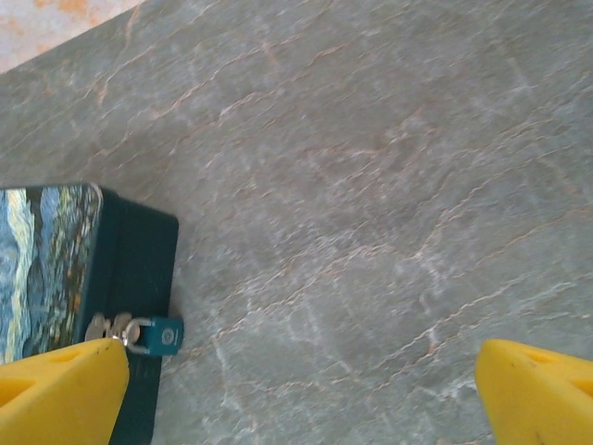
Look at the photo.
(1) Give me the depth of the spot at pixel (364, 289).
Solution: 222 millimeters, roughly.
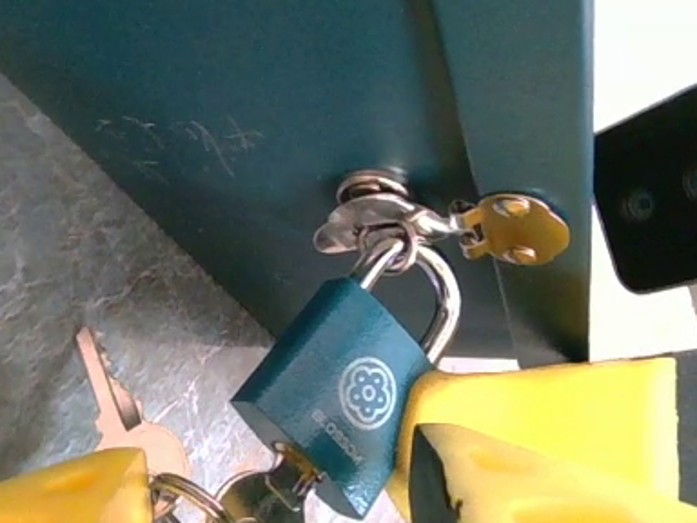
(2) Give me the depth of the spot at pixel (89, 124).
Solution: 101 millimeters, roughly.
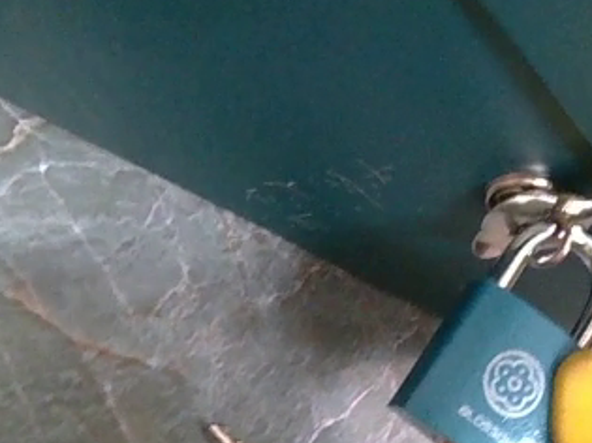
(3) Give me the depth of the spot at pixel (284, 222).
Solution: 128 millimeters, roughly.
